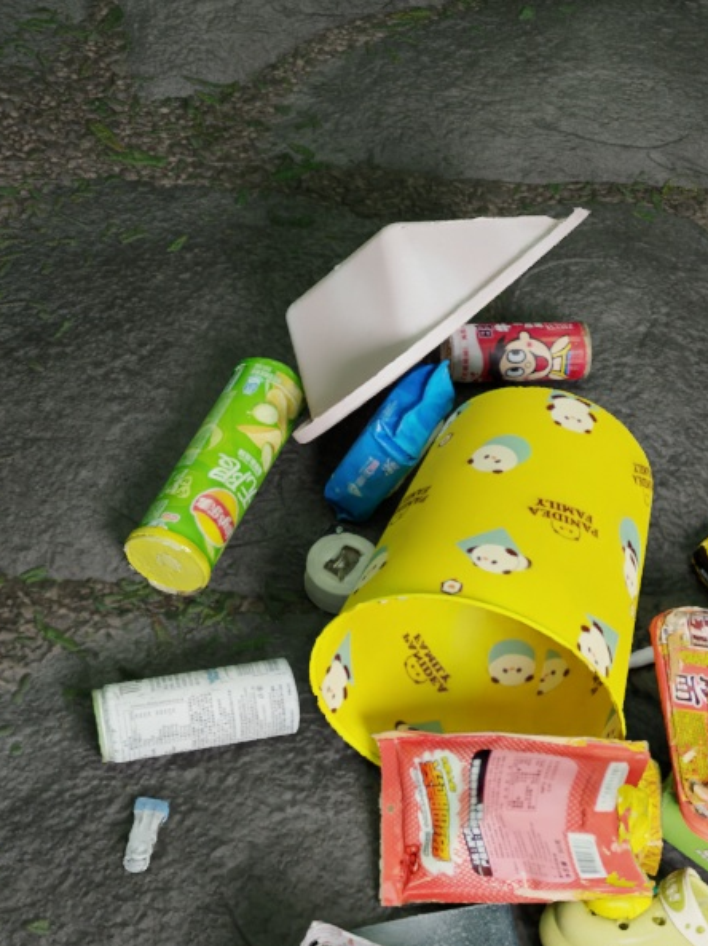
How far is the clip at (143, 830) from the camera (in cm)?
105.3
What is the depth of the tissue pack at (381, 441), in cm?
120.9
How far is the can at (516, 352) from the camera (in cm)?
135.5
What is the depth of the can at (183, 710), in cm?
109.2
